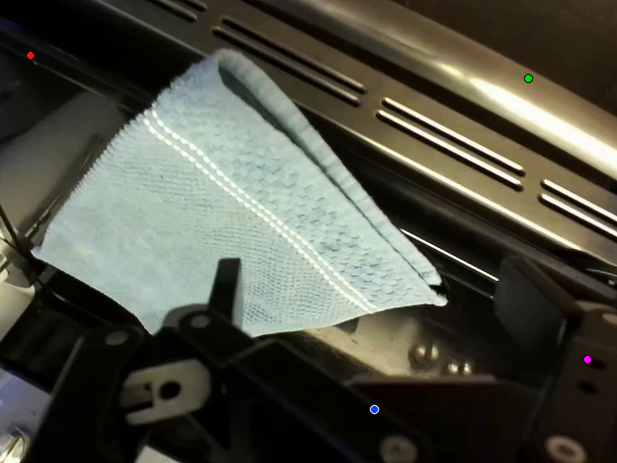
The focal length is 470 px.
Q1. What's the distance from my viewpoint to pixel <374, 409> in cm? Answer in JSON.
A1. {"estimate_cm": 7.7}

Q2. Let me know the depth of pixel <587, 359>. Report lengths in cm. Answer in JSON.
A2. {"estimate_cm": 9.6}

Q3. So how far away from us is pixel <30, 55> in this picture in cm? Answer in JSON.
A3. {"estimate_cm": 27.4}

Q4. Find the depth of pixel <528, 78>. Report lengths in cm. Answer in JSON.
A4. {"estimate_cm": 26.2}

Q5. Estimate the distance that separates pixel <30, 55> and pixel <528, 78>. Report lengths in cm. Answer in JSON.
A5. {"estimate_cm": 28.6}

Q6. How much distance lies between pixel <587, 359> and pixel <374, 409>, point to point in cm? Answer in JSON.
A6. {"estimate_cm": 4.8}

